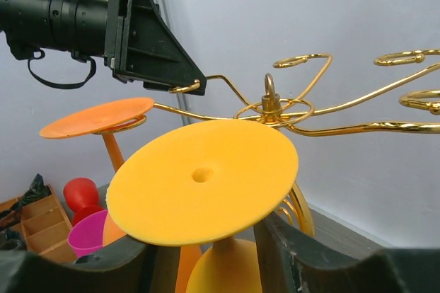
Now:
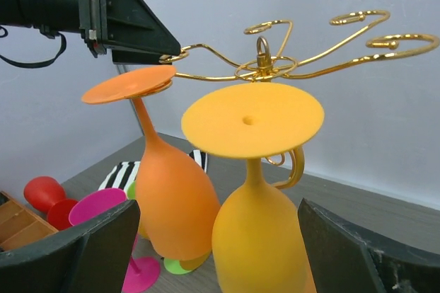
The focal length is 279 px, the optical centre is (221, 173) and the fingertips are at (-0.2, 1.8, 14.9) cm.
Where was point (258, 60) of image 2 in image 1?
[263, 103]
